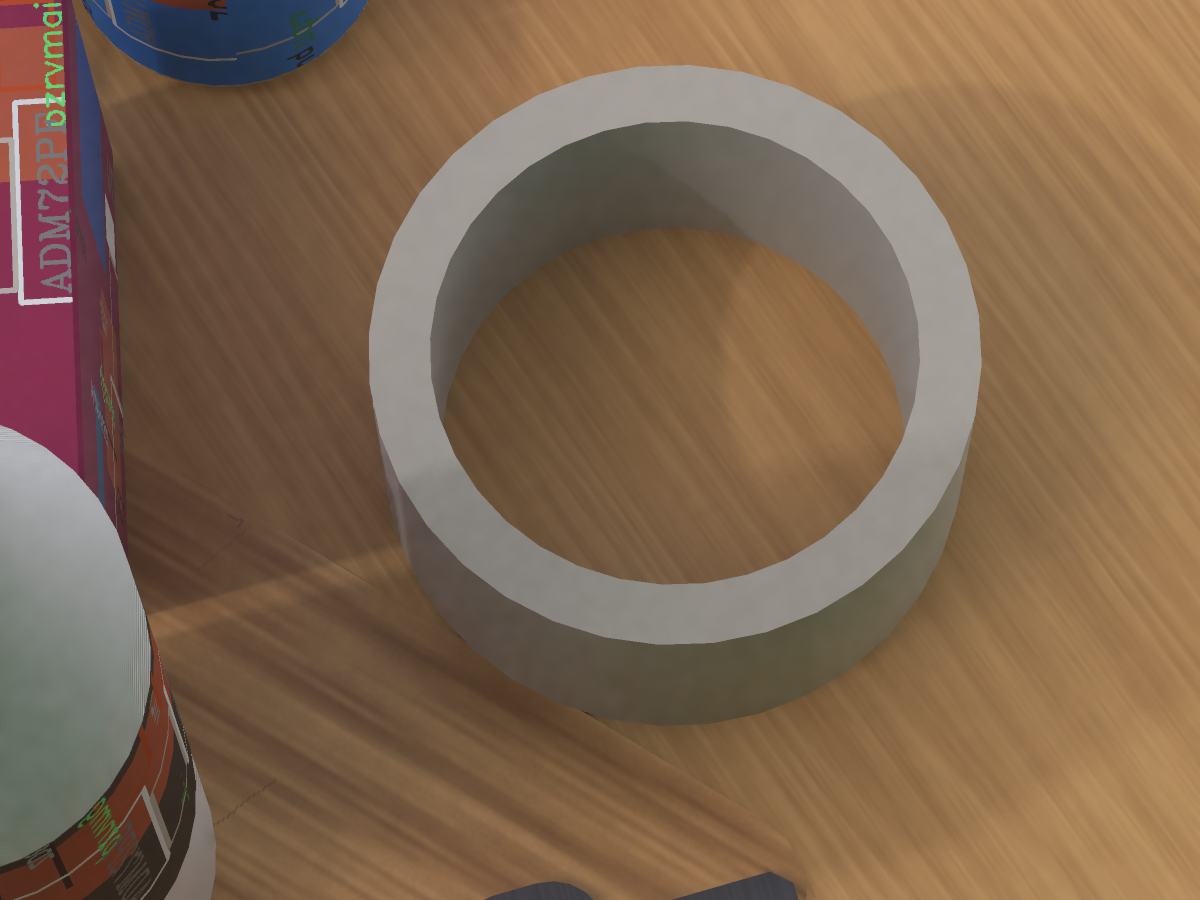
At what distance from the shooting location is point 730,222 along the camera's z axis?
0.85 m

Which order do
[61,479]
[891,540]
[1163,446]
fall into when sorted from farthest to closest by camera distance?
[1163,446] → [891,540] → [61,479]

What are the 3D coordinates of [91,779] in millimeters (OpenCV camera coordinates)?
(-69, 45, 696)

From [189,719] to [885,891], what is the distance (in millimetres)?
115

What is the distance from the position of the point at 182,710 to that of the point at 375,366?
7.2 cm

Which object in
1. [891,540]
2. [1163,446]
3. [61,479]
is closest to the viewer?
[61,479]

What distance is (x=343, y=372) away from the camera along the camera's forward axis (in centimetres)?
84.7

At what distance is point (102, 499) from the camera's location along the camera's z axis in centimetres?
79.4

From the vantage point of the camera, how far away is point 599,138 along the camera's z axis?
2.659 feet

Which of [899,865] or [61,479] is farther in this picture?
[899,865]

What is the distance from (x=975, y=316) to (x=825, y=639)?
0.06 m

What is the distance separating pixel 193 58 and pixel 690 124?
0.09m

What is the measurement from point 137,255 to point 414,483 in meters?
0.09

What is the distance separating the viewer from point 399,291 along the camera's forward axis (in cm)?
80.0

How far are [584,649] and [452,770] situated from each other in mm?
44

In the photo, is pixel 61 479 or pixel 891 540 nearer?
pixel 61 479

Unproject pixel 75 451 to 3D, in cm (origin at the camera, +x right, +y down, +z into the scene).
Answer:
(-7.8, 0.0, 76.5)

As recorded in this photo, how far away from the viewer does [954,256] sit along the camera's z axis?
801mm

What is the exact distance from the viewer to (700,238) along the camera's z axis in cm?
85.4

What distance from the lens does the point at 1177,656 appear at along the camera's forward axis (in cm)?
83.1

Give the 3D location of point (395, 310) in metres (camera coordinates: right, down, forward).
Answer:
(-0.032, -0.022, 0.799)

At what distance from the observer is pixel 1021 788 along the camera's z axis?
32.47 inches
